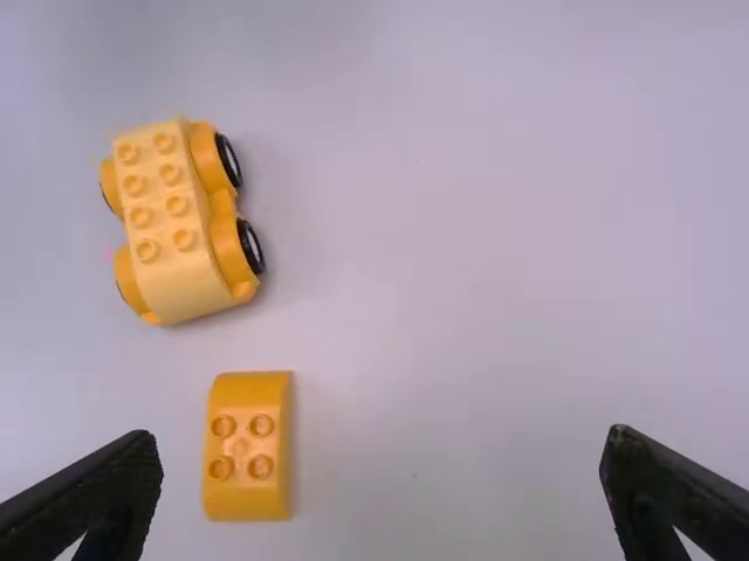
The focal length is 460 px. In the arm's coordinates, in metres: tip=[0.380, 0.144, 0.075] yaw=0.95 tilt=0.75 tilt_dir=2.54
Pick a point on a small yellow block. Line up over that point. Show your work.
Small yellow block: pixel (246, 458)
Where the gripper would land: (386, 438)
Gap right in the image ≈ -0.056 m
Gap up in the image ≈ -0.007 m
Image right, in the arm's axes = (cos(yaw), sin(yaw)) = (cos(0.95), sin(0.95)) = (0.582, 0.813)
Image up, in the arm's axes = (-sin(yaw), cos(yaw)) = (-0.813, 0.582)
Move = gap right · image right + gap up · image up = -0.056 · (0.582, 0.813) + (-0.007) · (-0.813, 0.582) = (-0.027, -0.050) m
New position = tip + move = (0.380, 0.144) + (-0.027, -0.050) = (0.353, 0.094) m
Distance to move = √((-0.027)² + (-0.050)²) = 0.057 m
Lined up to begin with (within 0.02 m)? 0.057 ≥ 0.02, so no
